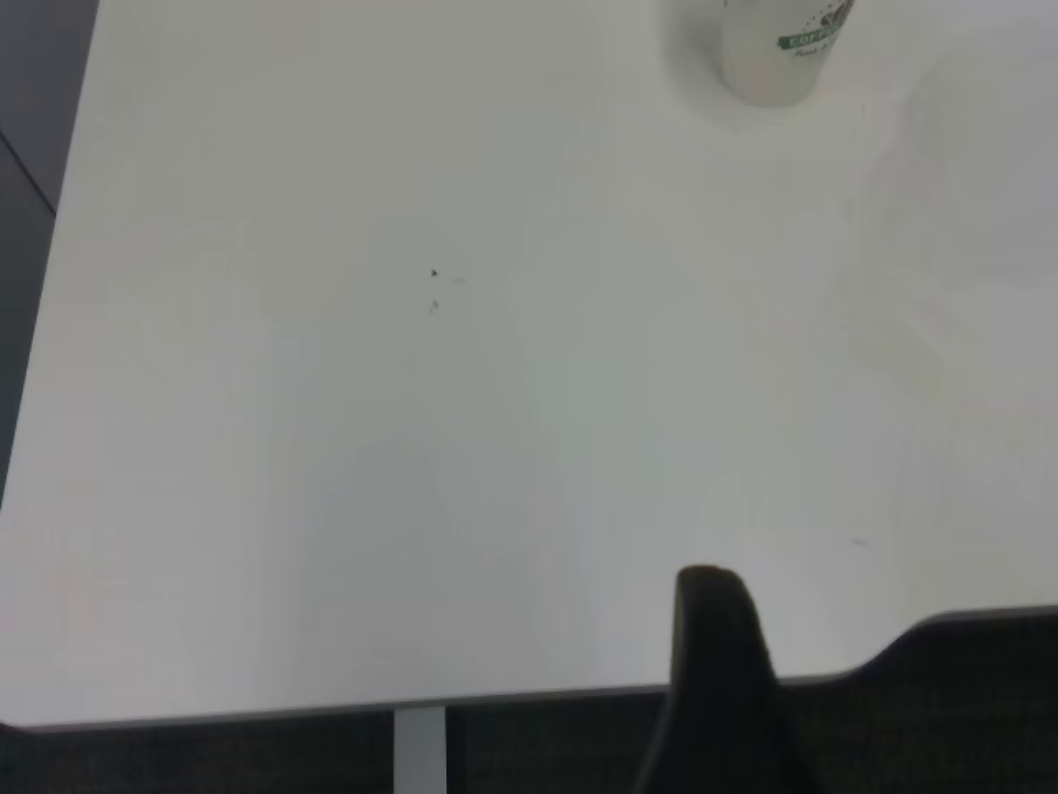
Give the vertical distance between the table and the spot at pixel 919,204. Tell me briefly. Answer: Its height is 0.000 m.
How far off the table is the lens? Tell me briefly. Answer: It's 0.477 m up.
